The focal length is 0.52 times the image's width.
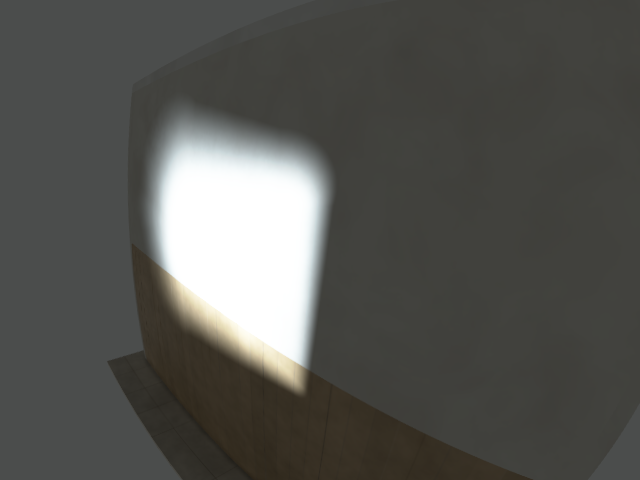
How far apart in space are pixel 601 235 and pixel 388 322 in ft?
2.11

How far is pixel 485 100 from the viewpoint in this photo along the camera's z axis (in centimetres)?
68.4

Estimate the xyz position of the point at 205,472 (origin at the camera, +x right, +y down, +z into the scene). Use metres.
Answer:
(-0.789, 1.603, 1.797)

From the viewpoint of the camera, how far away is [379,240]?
95.1cm

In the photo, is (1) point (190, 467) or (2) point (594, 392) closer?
(2) point (594, 392)

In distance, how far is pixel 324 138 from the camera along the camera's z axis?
1.03 m

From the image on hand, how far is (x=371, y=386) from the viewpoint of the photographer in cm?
103.9

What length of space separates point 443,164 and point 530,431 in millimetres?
778

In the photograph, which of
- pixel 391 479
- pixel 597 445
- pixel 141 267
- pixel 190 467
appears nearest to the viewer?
pixel 597 445

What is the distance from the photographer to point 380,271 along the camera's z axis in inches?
37.89

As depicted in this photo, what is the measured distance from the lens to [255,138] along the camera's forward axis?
4.145 feet

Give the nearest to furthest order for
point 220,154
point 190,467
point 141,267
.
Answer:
point 220,154
point 190,467
point 141,267

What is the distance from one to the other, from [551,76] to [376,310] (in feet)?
2.66

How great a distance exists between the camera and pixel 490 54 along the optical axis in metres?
0.65

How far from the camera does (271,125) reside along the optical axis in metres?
1.19

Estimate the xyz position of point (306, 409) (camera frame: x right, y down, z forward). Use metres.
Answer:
(-0.058, 0.725, 1.290)

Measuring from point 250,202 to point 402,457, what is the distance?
1.15 m

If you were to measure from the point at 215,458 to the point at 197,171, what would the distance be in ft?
6.42

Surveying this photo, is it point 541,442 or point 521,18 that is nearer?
point 521,18

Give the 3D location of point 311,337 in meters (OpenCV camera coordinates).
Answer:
(-0.032, 0.364, 1.201)

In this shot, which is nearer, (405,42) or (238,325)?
(405,42)

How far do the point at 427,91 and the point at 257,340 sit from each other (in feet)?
4.00

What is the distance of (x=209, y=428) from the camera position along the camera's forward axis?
6.905ft
